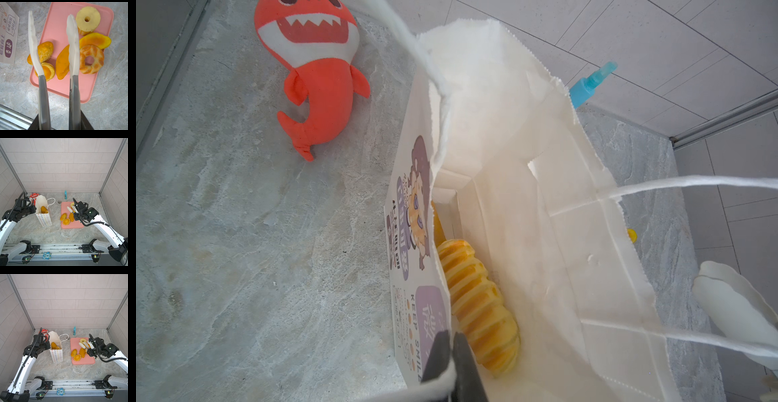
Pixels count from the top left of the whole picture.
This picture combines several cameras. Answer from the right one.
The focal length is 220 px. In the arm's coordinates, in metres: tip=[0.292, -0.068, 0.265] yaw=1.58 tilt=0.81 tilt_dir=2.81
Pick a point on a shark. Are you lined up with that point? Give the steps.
Shark: pixel (317, 87)
Going straight down, the gripper lands at: (385, 301)
Gap right in the image: about -0.115 m
Gap up in the image: about 0.261 m
Image right, in the arm's axes = (cos(yaw), sin(yaw)) = (cos(1.58), sin(1.58)) = (-0.009, 1.000)
Image up, in the arm's axes = (-sin(yaw), cos(yaw)) = (-1.000, -0.009)
Move = gap right * image right + gap up * image up = -0.115 * (-0.009, 1.000) + 0.261 * (-1.000, -0.009) = (-0.260, -0.117) m
New position = tip + move = (0.292, -0.068) + (-0.260, -0.117) = (0.032, -0.185) m
Distance to move = sqrt((-0.260)^2 + (-0.117)^2) = 0.285 m
Lined up (within 0.02 m)? 0.285 >= 0.02, so no
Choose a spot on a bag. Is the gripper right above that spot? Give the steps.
Bag: pixel (571, 209)
Going straight down, the gripper lands at: (385, 301)
Gap right in the image: about 0.115 m
Gap up in the image: about 0.074 m
Image right, in the arm's axes = (cos(yaw), sin(yaw)) = (cos(1.58), sin(1.58)) = (-0.009, 1.000)
Image up, in the arm's axes = (-sin(yaw), cos(yaw)) = (-1.000, -0.009)
Move = gap right * image right + gap up * image up = 0.115 * (-0.009, 1.000) + 0.074 * (-1.000, -0.009) = (-0.075, 0.114) m
New position = tip + move = (0.292, -0.068) + (-0.075, 0.114) = (0.217, 0.046) m
Distance to move = sqrt((-0.075)^2 + 0.114^2) = 0.136 m
Lined up (within 0.02 m)? 0.136 >= 0.02, so no
